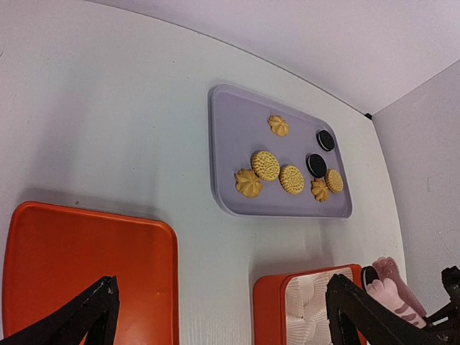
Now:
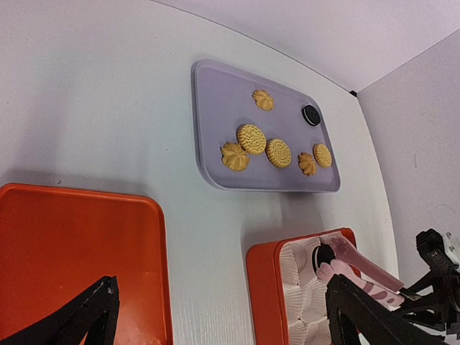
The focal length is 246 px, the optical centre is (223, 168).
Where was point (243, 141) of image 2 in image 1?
[257, 168]
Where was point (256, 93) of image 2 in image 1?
[271, 118]
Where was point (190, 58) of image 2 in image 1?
[208, 83]
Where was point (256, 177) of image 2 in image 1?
[268, 203]
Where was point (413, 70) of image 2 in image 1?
[428, 93]
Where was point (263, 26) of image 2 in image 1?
[280, 49]
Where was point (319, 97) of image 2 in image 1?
[334, 121]
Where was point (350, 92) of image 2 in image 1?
[365, 115]
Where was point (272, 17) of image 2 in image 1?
[288, 41]
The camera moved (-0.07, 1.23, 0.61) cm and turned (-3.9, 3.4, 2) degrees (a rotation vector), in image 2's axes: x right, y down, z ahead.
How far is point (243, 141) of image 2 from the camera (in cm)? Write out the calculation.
Same point in image 1: (257, 168)
Lens distortion: small
Corrected for the turn = (257, 168) rotated by (3.9, -3.4, -2) degrees = (242, 150)
Parallax in y = 150 - 141 = 9 px, too small to triangulate
Depth ≈ 34.9 cm
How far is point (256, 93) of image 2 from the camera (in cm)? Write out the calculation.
Same point in image 1: (271, 118)
Lens distortion: small
Corrected for the turn = (271, 118) rotated by (3.9, -3.4, -2) degrees = (255, 99)
Parallax in y = 99 - 93 = 6 px, too small to triangulate
Depth ≈ 41.4 cm
